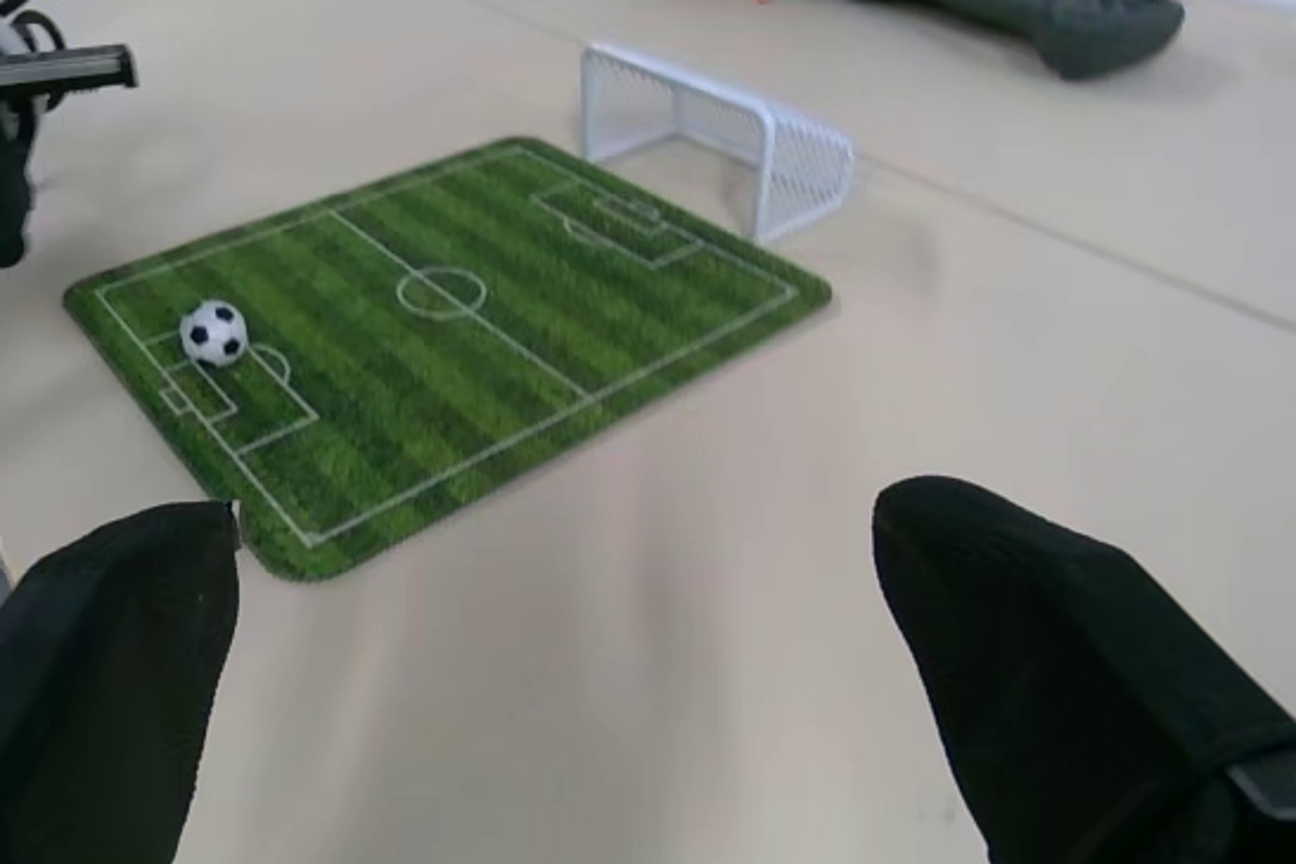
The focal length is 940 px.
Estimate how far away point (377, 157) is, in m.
0.458
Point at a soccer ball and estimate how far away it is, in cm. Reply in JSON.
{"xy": [214, 334], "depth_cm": 31.7}
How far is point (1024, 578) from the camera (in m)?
0.075
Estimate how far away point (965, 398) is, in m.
0.309
